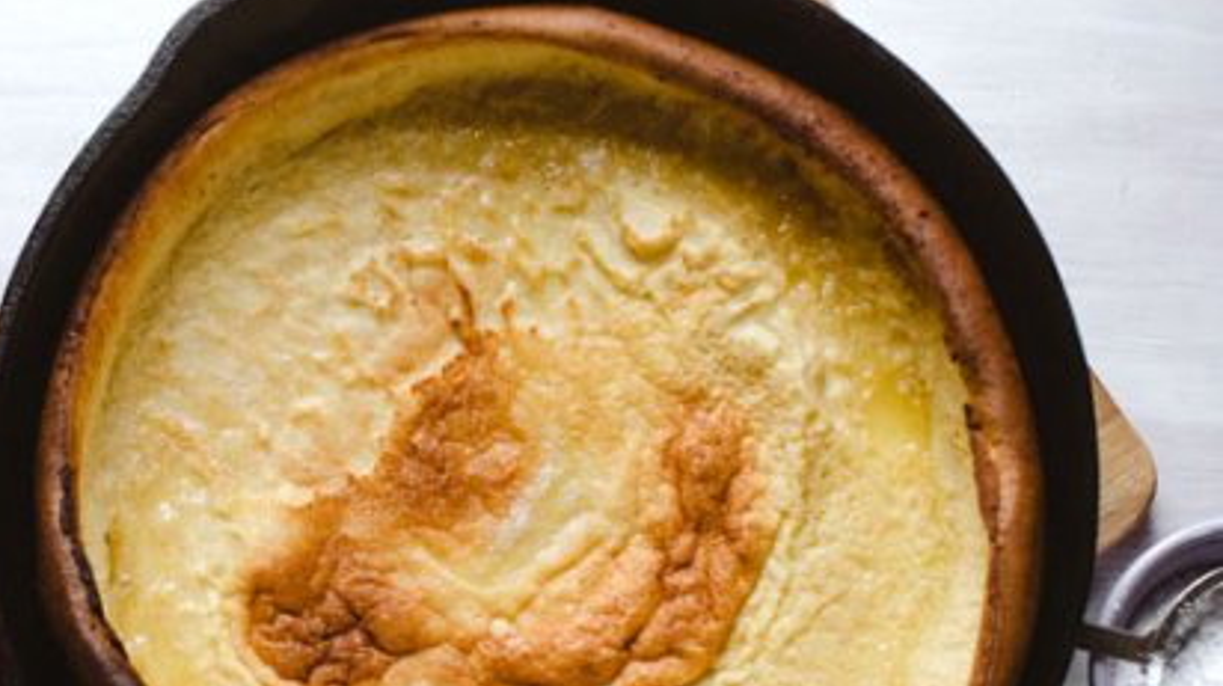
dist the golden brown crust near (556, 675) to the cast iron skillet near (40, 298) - 6.2 inches
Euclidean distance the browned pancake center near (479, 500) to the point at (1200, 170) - 10.1 inches
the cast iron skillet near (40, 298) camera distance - 30.3 inches
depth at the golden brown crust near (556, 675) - 29.9 inches
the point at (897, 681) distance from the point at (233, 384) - 7.1 inches
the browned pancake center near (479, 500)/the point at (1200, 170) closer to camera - the browned pancake center near (479, 500)
